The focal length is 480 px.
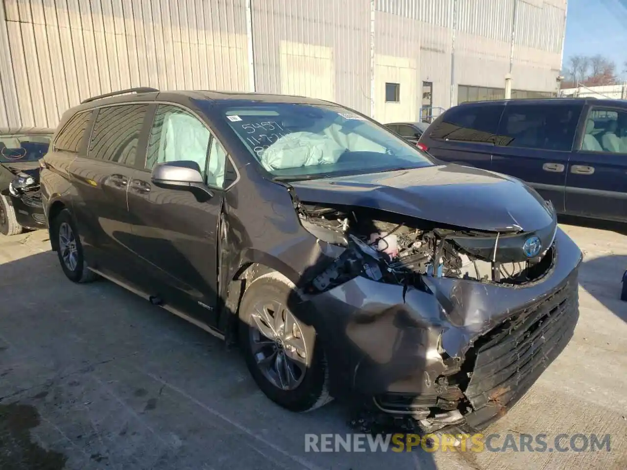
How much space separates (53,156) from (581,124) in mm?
6399

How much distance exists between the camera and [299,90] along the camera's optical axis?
57.5 feet

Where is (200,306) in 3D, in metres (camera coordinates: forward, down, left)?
(3.21, 0.48, 0.76)

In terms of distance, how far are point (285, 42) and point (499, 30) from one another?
633 inches

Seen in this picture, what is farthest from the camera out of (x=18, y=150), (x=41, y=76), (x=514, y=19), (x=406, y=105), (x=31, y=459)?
(x=514, y=19)

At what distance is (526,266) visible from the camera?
8.48 feet

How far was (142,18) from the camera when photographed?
13.1 meters

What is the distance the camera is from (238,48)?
50.4ft

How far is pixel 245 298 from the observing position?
2852 millimetres

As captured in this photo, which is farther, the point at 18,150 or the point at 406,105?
the point at 406,105

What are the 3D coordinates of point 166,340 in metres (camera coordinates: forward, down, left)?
(3.77, 0.83, 1.16)

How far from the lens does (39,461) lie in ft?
8.00

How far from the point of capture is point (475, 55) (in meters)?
25.7

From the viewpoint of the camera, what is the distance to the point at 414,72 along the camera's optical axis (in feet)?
73.8

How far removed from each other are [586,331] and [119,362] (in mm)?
3540

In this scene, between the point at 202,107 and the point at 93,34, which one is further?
the point at 93,34

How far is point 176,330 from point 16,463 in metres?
1.60

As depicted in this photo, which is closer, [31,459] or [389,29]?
[31,459]

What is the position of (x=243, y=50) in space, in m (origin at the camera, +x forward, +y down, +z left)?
(15.55, -6.01, 2.27)

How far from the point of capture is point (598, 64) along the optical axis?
47.6 meters

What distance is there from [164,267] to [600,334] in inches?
131

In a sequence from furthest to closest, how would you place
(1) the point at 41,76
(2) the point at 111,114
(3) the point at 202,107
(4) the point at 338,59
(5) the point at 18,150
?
(4) the point at 338,59 > (1) the point at 41,76 > (5) the point at 18,150 > (2) the point at 111,114 > (3) the point at 202,107

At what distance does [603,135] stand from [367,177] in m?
4.74
